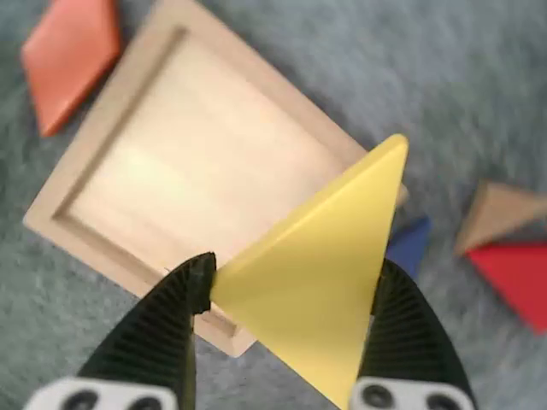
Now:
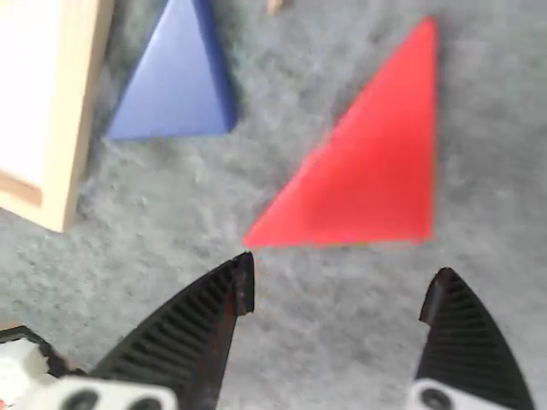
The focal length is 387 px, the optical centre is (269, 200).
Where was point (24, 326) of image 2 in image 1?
out of view
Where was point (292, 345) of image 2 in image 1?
out of view
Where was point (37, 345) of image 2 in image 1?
out of view
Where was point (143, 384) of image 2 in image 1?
on the gripper
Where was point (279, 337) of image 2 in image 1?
out of view
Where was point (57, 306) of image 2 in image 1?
out of view
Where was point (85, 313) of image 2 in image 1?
out of view
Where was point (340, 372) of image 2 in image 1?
out of view
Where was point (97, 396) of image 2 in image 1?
on the gripper
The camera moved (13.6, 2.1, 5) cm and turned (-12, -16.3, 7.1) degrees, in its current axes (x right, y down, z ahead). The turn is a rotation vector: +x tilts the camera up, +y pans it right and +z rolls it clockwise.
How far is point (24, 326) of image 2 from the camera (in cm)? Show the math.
In image 1: out of view, so can't triangulate
Estimated depth ≈ 23.2 cm
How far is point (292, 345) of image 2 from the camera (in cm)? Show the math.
In image 1: out of view, so can't triangulate
Estimated depth ≈ 19.4 cm
